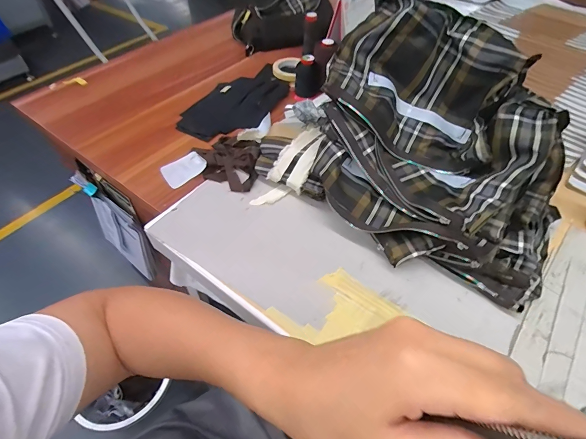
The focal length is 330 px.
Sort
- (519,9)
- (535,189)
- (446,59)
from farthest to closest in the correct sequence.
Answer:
1. (519,9)
2. (446,59)
3. (535,189)

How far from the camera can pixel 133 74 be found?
91.9 cm

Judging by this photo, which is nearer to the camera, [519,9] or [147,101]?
[147,101]

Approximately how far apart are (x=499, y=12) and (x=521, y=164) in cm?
100.6

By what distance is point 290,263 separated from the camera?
519 millimetres

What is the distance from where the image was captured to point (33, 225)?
1423 mm

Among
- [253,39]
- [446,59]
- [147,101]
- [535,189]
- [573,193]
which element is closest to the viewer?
[535,189]

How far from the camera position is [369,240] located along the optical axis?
20.80 inches

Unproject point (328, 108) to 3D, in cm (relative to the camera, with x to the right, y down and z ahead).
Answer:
(5.3, -17.1, 51.1)

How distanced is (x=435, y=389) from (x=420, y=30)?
0.536m

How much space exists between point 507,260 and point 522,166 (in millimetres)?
129

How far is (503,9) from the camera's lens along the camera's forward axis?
1.150m

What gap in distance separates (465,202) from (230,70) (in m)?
0.722

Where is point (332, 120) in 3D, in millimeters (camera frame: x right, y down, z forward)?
(60, -153, 514)

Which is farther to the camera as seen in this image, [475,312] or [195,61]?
[195,61]

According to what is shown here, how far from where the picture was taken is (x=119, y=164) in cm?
64.7

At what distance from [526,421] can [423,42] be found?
1.773 feet

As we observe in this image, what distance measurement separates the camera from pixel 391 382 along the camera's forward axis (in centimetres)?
14.1

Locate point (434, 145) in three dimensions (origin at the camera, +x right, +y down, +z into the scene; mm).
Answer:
(233, -124, 559)

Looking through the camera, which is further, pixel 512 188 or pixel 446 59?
pixel 446 59

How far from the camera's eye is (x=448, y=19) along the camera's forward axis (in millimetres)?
525

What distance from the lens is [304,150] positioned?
0.588 metres

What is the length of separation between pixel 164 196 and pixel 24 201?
7.132ft
